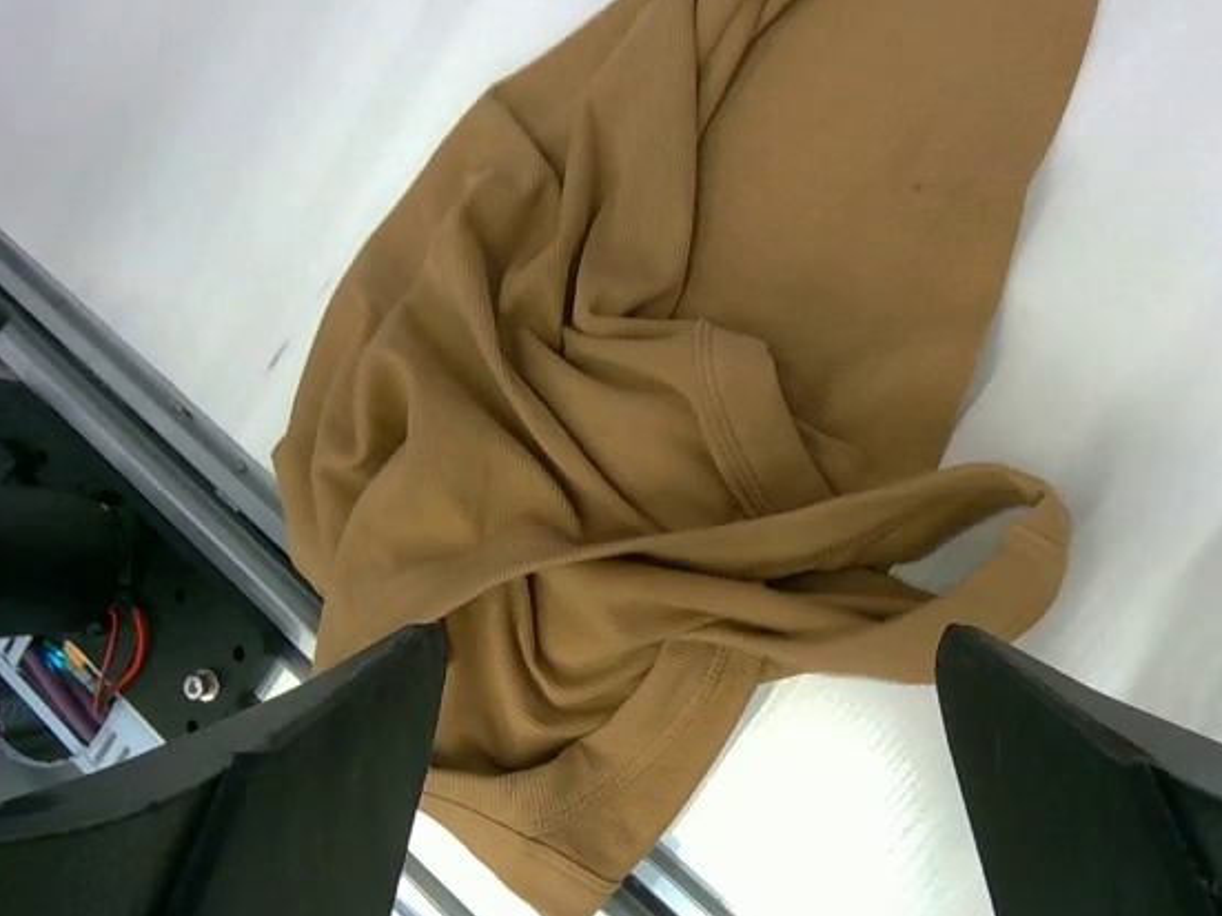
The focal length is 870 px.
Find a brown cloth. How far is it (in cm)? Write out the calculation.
Position in the image: (633, 391)
Edge pixels: (319, 650), (1032, 172)
Apparent size = √((1032 − 319)² + (650 − 172)²) = 858 px
True size ≈ 29.2 cm
Distance from the camera = focal length × true size / apparent size = 870 × 29.2 / 858 = 29.6 cm
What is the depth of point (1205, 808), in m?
0.07
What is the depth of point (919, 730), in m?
0.29
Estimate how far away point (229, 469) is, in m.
0.38
